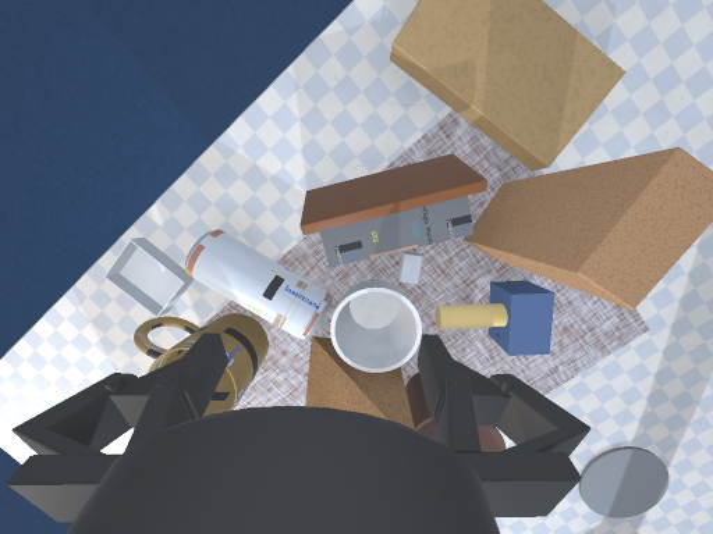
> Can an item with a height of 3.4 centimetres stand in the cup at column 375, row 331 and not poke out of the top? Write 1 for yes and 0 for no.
1
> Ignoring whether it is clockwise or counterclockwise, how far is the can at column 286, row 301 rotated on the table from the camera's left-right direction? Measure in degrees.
31
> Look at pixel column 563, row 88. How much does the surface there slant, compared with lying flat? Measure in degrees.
0
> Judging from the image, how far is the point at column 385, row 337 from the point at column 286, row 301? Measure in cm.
11.1
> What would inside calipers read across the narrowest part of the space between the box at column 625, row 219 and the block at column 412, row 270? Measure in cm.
4.5
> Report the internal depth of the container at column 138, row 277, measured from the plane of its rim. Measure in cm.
1.7
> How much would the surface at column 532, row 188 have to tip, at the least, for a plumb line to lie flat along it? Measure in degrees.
0
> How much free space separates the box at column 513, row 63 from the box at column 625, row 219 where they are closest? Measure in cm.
2.3
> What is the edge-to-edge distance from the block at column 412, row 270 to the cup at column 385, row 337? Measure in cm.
0.7
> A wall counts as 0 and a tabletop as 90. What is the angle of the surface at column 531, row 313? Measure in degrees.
90
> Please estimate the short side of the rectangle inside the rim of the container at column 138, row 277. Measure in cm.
5.0
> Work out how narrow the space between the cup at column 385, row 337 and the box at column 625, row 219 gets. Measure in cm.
7.7
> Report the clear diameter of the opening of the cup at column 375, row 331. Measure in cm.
7.2
